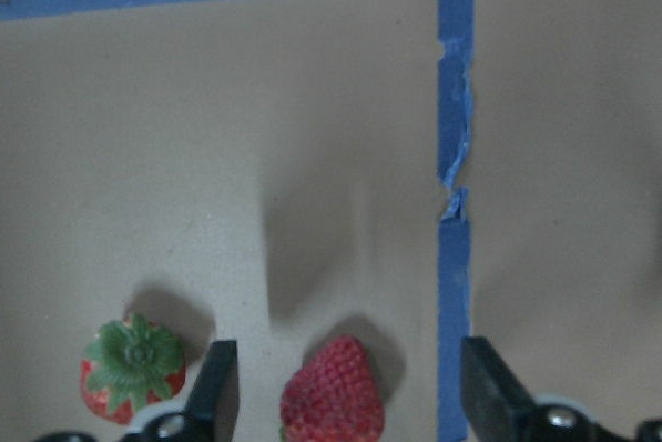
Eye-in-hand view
For alignment with the strawberry at (331, 402), how much vertical motion in the tool frame does the gripper need? -> 2.2 cm down.
camera to the strawberry at (331, 402) distance pls -> About 17.8 cm.
Lateral offset, tool tip to the strawberry at (331, 402)? -> 0.5 cm left.
